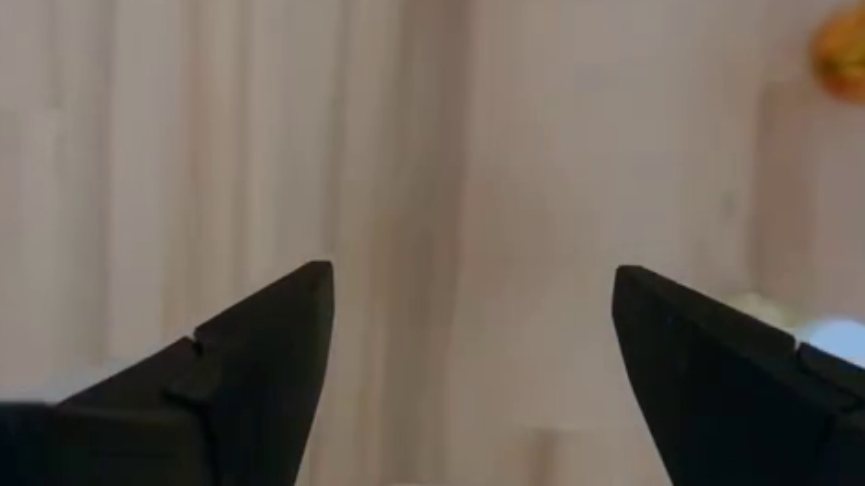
**How far forward must the end effector still travel before its fingertips draw even with the round white cap at pixel x=838, y=335?**
roughly 4.3cm

**Would lining up on the round white cap at pixel x=838, y=335 mean heading right?**
yes

